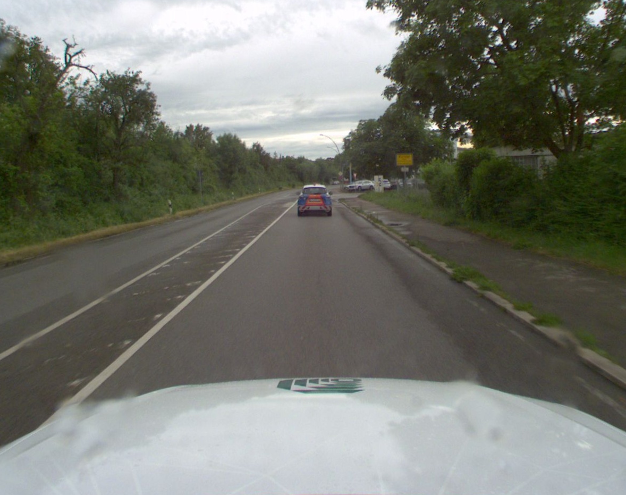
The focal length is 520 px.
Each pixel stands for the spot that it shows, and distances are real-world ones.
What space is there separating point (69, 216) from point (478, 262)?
19966 mm

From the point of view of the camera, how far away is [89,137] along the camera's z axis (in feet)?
90.6

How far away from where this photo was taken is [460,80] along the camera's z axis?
50.5 ft

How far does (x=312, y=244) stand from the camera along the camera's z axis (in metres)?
13.4

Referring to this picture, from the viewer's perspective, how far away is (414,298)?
7.03m

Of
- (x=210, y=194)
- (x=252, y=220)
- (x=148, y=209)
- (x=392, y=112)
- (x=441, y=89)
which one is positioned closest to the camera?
(x=441, y=89)

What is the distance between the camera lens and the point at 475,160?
64.7 feet

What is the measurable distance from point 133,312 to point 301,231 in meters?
11.1

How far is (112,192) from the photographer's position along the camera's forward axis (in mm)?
28509

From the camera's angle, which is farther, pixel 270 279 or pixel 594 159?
pixel 594 159

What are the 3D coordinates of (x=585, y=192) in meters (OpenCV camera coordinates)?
(5.95, -1.21, 11.18)

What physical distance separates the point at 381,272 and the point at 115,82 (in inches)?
932

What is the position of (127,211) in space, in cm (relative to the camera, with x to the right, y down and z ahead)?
(-975, -193, 2702)

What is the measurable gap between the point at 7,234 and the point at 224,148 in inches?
2108

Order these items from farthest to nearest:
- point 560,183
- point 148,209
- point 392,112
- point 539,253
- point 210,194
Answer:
point 210,194 > point 392,112 > point 148,209 > point 560,183 > point 539,253

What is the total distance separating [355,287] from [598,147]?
5960mm

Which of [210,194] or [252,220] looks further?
[210,194]

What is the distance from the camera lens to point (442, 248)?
11.6m

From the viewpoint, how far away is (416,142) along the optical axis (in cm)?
5262

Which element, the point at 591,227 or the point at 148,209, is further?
the point at 148,209

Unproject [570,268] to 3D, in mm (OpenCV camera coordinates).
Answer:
(4112, 312, 8333)

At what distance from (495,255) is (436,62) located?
6.57 metres

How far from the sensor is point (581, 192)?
1119cm
